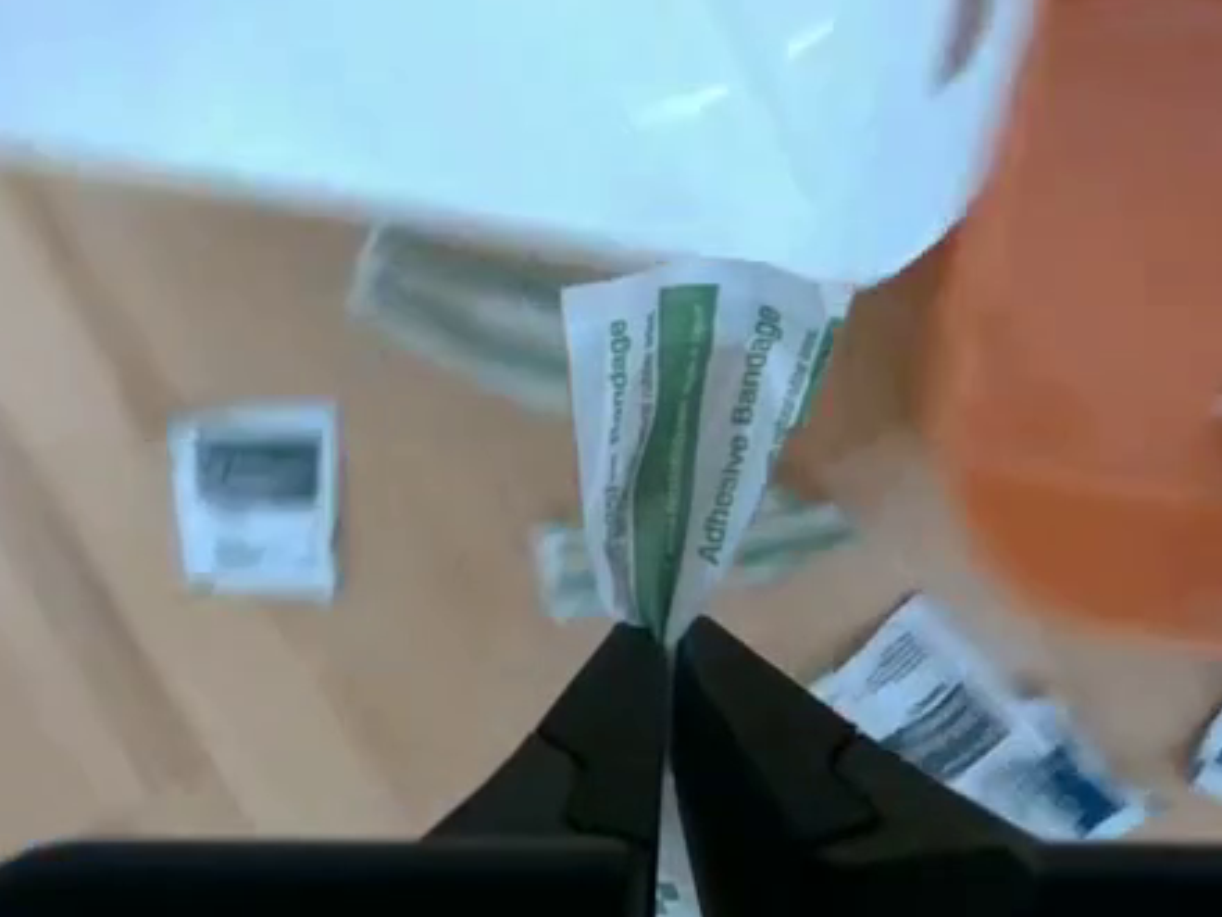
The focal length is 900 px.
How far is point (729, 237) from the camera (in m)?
0.168
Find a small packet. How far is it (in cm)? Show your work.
Location: (254, 451)
Opposite edges: (254, 404), (254, 593)
Size in the image = 593 - 404 = 189 px
Actual size ≈ 5.5 cm
Depth = focal length * actual size / size in the image = 900 * 5.5 / 189 = 26.2 cm
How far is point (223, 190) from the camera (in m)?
0.240
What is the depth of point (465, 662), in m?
0.260
